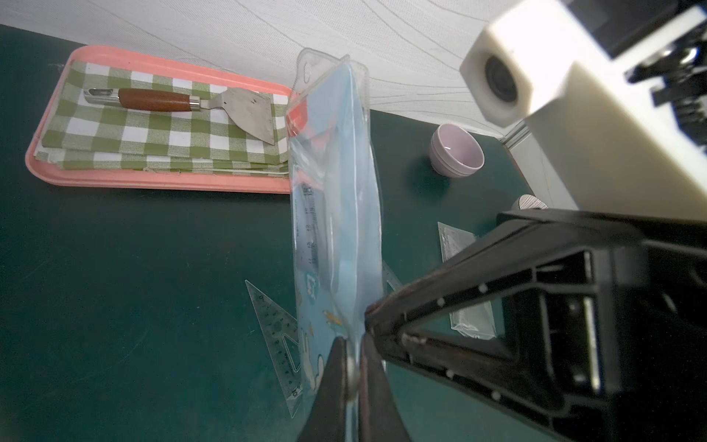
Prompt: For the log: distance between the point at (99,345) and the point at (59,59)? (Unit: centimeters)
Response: Approx. 36.3 centimeters.

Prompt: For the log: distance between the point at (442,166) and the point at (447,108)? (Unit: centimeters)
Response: Approx. 20.6 centimeters.

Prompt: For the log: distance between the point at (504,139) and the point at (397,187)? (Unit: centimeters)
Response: Approx. 48.6 centimeters.

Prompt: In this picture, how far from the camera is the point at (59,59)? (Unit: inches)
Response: Approx. 13.0 inches.

